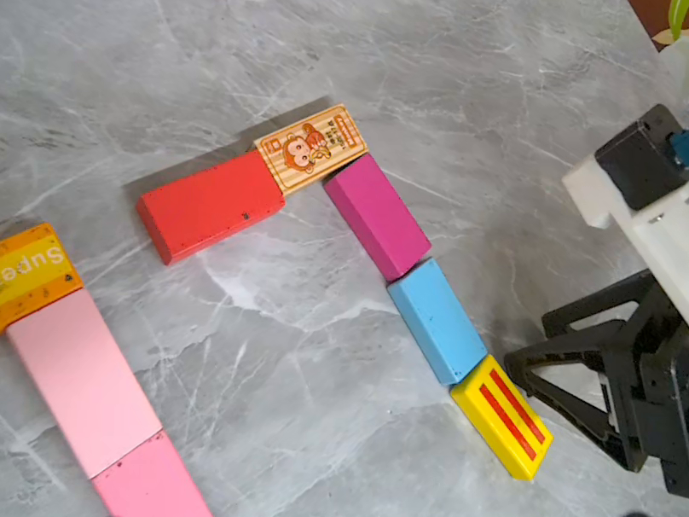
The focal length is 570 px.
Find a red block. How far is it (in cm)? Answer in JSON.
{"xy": [230, 196], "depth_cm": 26.5}
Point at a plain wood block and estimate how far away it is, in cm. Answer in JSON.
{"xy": [65, 345], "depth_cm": 21.4}
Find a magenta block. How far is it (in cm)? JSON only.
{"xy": [361, 188], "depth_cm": 30.3}
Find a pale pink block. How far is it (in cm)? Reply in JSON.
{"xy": [150, 495], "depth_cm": 21.3}
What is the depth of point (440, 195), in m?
0.349
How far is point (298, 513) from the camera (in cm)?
25.2
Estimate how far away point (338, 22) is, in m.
0.349
